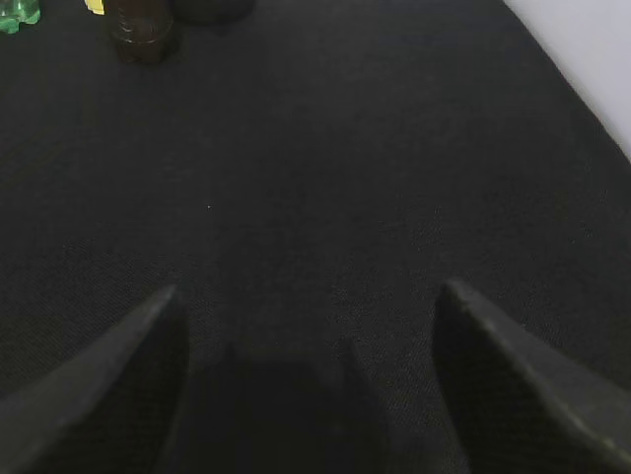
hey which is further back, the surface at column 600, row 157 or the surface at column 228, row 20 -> The surface at column 228, row 20 is deeper.
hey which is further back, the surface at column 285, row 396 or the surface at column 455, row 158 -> The surface at column 455, row 158 is deeper.
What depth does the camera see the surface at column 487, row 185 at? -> Somewhere near 32 centimeters.
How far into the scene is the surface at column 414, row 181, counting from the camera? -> 32 centimeters, roughly.
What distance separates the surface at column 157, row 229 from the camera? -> Estimated at 29 centimeters.
